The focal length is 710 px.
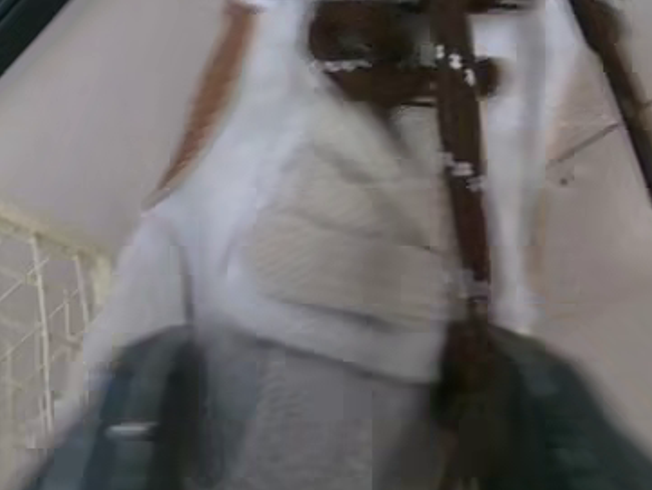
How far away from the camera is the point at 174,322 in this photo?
91 mm

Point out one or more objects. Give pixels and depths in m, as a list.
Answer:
- white brown-laced shoe (311,205): 0.095 m

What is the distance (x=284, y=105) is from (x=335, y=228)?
18mm

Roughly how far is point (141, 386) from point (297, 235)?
28mm

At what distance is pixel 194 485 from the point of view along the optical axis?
8.3cm

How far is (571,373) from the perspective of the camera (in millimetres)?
80

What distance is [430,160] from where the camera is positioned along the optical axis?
0.322 feet

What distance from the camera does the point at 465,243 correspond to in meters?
0.095

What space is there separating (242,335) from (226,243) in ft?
0.041

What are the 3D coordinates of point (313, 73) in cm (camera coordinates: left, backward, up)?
(0.2, -9.8, 2.3)

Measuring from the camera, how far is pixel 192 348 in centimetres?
8.7

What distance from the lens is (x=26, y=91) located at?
1.031ft

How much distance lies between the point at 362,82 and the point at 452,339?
1.44 inches

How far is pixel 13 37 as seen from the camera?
325 millimetres

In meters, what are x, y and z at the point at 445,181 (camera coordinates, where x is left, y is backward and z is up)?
(-0.016, -0.097, 0.008)
